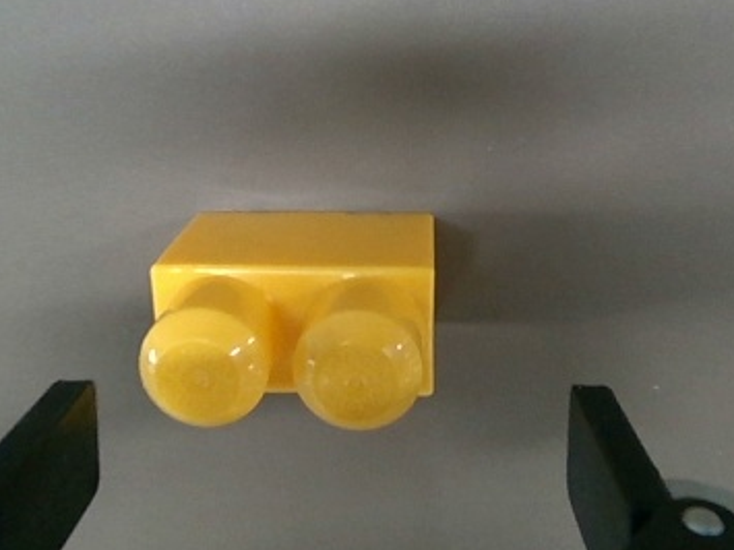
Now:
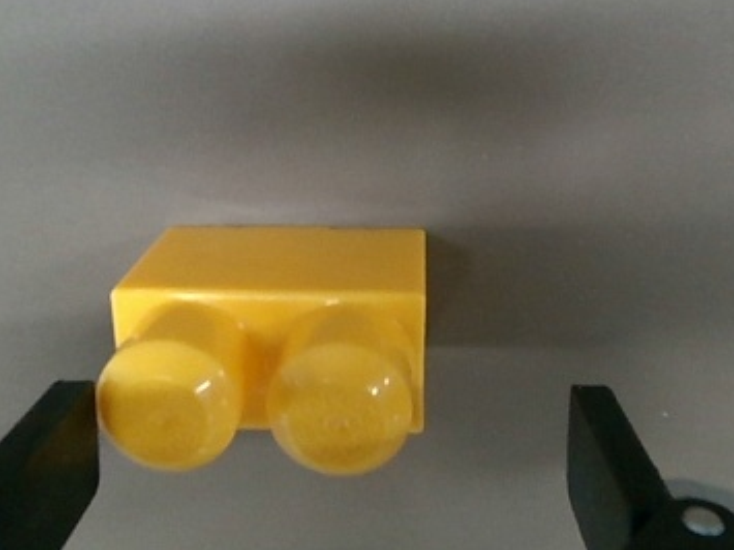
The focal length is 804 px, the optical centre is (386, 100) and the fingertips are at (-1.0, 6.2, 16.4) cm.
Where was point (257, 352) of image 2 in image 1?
[283, 321]
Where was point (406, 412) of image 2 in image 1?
[417, 375]
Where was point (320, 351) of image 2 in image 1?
[340, 317]
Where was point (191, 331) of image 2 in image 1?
[223, 302]
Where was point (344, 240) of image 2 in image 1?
[360, 223]
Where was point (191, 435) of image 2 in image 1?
[225, 393]
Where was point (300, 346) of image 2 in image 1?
[322, 314]
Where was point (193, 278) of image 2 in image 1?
[223, 256]
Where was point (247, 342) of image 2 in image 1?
[273, 312]
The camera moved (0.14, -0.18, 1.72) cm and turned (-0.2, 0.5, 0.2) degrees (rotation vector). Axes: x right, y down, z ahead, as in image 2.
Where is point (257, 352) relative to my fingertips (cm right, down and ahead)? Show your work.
In image 1: (283, 321)
Lens distortion: small
Without the rotation = (283, 321) rotated by (0.2, -0.5, -0.2) degrees = (277, 319)
Shift in y = 319 - 352 = -33 px
Pixels from centre = 319 - 100 = 219 px
Depth = (focal length * move down - pixels from centre * move ahead) / shift = (804 * (-0.18) - 219 * 1.72) / (-33) = (-144.72 - 376.68) / (-33) = -521.4 / (-33) = 15.8 cm
Right of the camera = (x - centre x) * depth / focal length = (257 - 386) * 15.8 / 804 = -2.5 cm
Down from the camera = (y - centre y) * depth / focal length = (352 - 100) * 15.8 / 804 = 5.0 cm
From the fingertips = (right, down, depth) - fingertips = (-2.5, 5.0, 15.8) - (-1.0, 6.2, 16.4) = (-1.5, -1.2, -0.6) cm
Between the fingers? maybe
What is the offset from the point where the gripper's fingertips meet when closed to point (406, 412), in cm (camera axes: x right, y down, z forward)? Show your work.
In image 1: (417, 375)
Lens distortion: small
Without the rotation = (417, 375) rotated by (0.2, -0.5, -0.2) degrees = (411, 372)
Shift in y = 372 - 412 = -40 px
Pixels from centre = 372 - 100 = 272 px
Depth = (focal length * move down - pixels from centre * move ahead) / shift = (804 * (-0.18) - 272 * 1.72) / (-40) = (-144.72 - 467.84) / (-40) = -612.56 / (-40) = 15.3 cm
Right of the camera = (x - centre x) * depth / focal length = (406 - 386) * 15.3 / 804 = 0.4 cm
Down from the camera = (y - centre y) * depth / focal length = (412 - 100) * 15.3 / 804 = 5.9 cm
From the fingertips = (right, down, depth) - fingertips = (0.4, 5.9, 15.3) - (-1.0, 6.2, 16.4) = (1.4, -0.3, -1.1) cm
Between the fingers? yes
